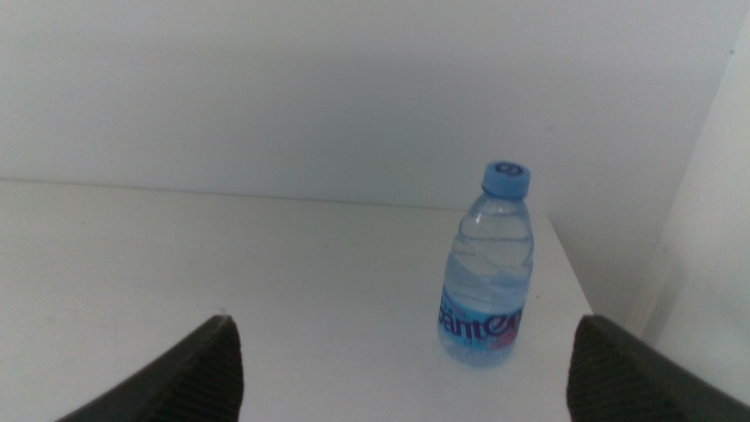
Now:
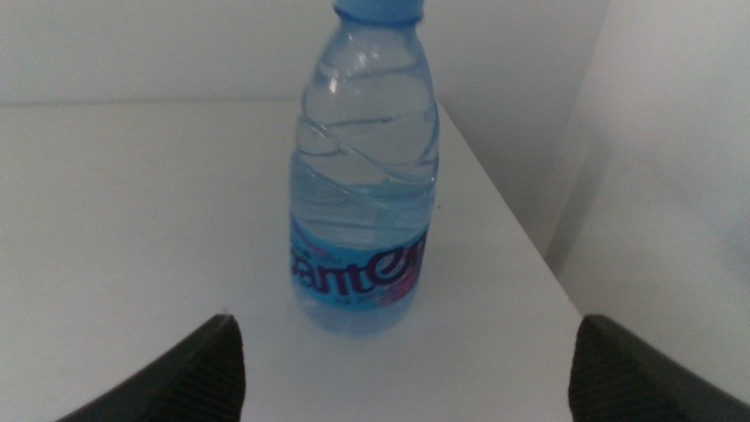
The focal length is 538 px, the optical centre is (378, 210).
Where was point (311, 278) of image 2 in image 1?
[451, 326]
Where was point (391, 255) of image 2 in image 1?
[499, 319]
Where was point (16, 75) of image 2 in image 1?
[271, 180]
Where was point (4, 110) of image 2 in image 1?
[264, 202]
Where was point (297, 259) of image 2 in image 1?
[444, 313]
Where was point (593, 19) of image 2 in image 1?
[676, 171]
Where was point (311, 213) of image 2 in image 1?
[456, 287]
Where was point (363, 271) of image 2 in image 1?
[481, 325]
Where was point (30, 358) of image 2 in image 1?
[292, 347]
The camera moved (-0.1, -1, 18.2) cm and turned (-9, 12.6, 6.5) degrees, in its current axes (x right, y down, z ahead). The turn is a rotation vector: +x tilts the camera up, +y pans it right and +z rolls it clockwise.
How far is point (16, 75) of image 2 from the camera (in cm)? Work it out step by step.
Match in image 1: (271, 180)
Lens distortion: small
With the camera's turn undone = (271, 180) rotated by (9, -12.6, -6.5) degrees = (128, 109)
Shift in x = 128 - 16 = 112 px
Pixels from centre = 128 - 378 = -250 px
Depth = (focal length * move right - pixels from centre * move ahead) / shift = (538 * (-0.1) - (-250) * 18.2) / 112 = (-53.8 - (-4550)) / 112 = 4496.2 / 112 = 40.1 cm
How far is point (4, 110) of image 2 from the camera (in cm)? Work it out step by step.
Match in image 1: (264, 202)
Lens distortion: small
With the camera's turn undone = (264, 202) rotated by (9, -12.6, -6.5) degrees = (124, 134)
Shift in x = 124 - 4 = 120 px
Pixels from centre = 124 - 378 = -254 px
Depth = (focal length * move right - pixels from centre * move ahead) / shift = (538 * (-0.1) - (-254) * 18.2) / 120 = (-53.8 - (-4622.8)) / 120 = 4569 / 120 = 38.1 cm
